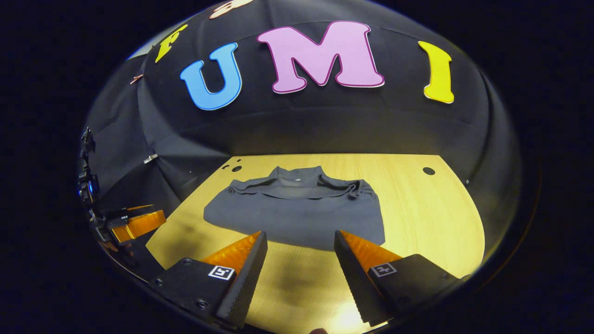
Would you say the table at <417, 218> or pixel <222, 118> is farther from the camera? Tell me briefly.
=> Pixel <222, 118>, I'd say.
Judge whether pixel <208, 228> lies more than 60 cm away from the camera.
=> No
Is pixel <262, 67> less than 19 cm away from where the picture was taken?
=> No
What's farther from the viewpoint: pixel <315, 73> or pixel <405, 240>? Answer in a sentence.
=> My answer is pixel <315, 73>.
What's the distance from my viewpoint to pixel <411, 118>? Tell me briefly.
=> About 40.1 cm.
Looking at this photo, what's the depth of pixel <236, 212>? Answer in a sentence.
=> The depth is 40.7 cm.
